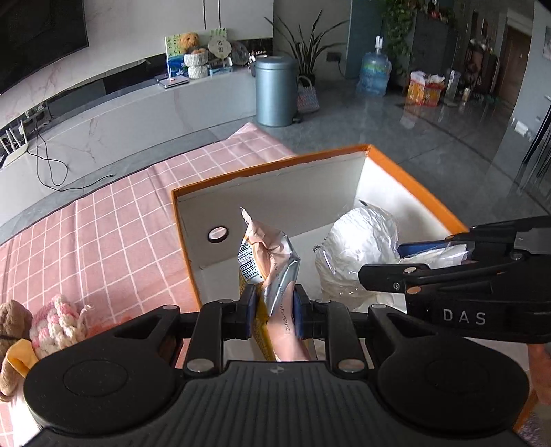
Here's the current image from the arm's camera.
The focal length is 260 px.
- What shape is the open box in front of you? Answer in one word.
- Rectangular
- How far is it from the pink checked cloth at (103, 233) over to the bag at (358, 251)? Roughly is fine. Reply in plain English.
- The distance separating the pink checked cloth at (103, 233) and the bag at (358, 251) is roughly 33 cm.
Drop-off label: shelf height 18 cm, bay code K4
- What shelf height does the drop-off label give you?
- The label gives a shelf height of 18 cm.
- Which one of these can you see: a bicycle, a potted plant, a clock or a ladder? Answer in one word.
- Plant
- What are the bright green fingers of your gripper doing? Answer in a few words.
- Your gripper's fingers are black.
